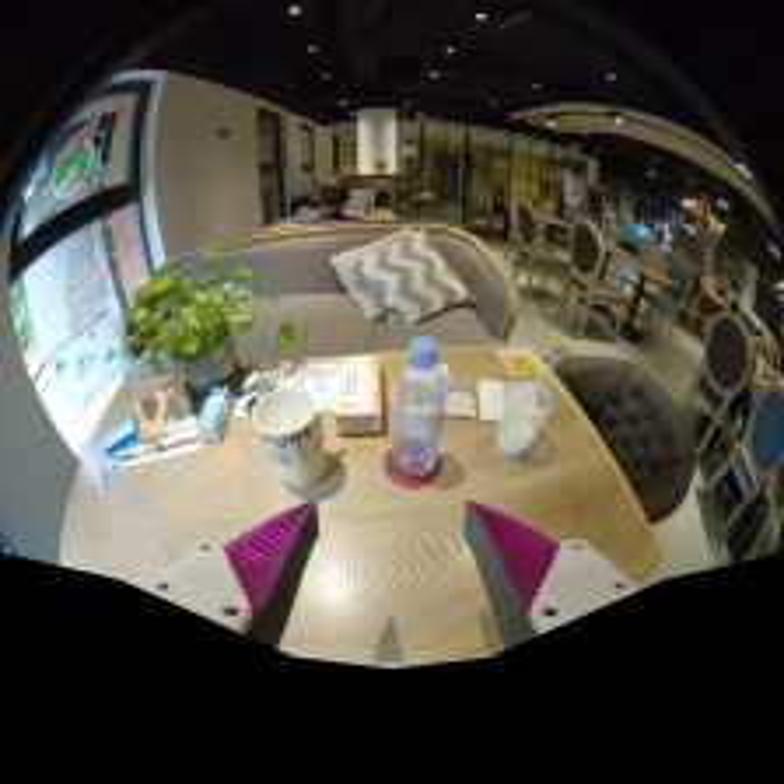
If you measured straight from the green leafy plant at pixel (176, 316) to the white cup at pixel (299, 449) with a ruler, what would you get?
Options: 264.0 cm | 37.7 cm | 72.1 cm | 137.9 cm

37.7 cm

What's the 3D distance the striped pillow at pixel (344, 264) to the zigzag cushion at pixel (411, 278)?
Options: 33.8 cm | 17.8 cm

33.8 cm

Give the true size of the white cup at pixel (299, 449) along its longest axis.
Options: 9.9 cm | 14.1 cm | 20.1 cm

14.1 cm

